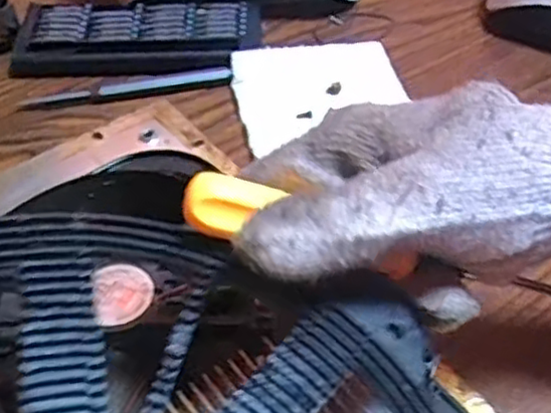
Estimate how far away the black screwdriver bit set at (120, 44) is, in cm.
48.0
